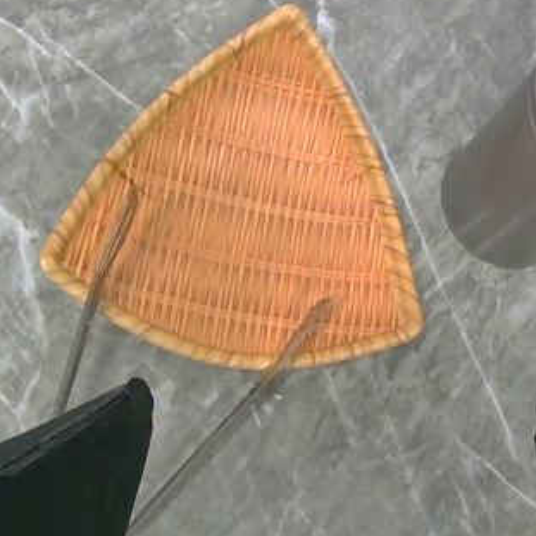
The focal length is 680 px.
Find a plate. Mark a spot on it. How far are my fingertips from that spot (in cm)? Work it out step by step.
Where the fingertips would meet: at (341, 403), depth ≈ 14.9 cm
Plate: at (243, 199), depth ≈ 45.5 cm
Ahead = object depth - fingertip depth = 45.5 - 14.9 = 30.6 cm
Right of the fingertips ≈ -7.8 cm
Down from the fingertips ≈ -10.1 cm
Distance = √(ahead² + right² + down²) = √(30.6² + (-7.8)² + (-10.1)²) = 33.2 cm
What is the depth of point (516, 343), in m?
0.496
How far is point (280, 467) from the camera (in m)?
0.435
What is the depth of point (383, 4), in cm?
52.3
